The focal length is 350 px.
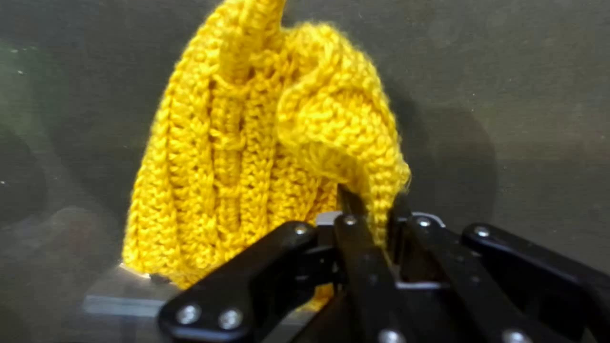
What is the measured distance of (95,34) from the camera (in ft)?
0.667

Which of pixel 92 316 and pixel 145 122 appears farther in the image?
pixel 92 316

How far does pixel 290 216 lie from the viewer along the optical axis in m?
0.177

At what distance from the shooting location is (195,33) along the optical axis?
0.202 m

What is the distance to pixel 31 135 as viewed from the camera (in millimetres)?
227

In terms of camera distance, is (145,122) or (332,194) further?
(145,122)

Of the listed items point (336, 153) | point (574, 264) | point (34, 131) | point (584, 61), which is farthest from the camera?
point (34, 131)

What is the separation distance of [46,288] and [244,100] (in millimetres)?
241

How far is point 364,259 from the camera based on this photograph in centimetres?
9.7

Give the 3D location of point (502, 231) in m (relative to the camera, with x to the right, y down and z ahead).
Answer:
(0.069, 0.021, 0.122)

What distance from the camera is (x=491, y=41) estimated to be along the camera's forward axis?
198mm

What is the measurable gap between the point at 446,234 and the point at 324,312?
58 mm

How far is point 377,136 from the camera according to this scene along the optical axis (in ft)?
0.451

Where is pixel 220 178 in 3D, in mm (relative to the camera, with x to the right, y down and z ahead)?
(-41, 3, 170)

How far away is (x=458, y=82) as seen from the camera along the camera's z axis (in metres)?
0.206

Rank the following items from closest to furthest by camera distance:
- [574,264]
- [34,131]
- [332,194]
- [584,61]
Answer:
[574,264] → [332,194] → [584,61] → [34,131]

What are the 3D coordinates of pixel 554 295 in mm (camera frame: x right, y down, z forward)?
(71, 35, 99)

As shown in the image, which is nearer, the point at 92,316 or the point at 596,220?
the point at 596,220

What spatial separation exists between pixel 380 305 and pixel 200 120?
11.6cm

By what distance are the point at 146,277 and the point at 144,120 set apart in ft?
0.399

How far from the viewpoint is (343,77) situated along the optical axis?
13.8 centimetres

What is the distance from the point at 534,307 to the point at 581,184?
0.166 m

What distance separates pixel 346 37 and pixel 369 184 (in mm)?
101
